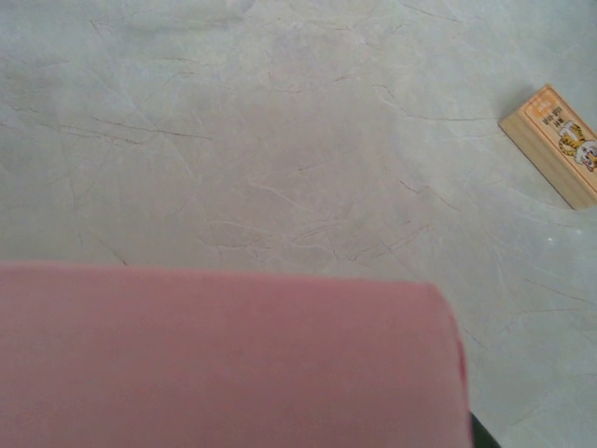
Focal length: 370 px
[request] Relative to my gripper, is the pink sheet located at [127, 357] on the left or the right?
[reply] left
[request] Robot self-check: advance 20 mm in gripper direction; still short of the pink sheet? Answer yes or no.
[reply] no
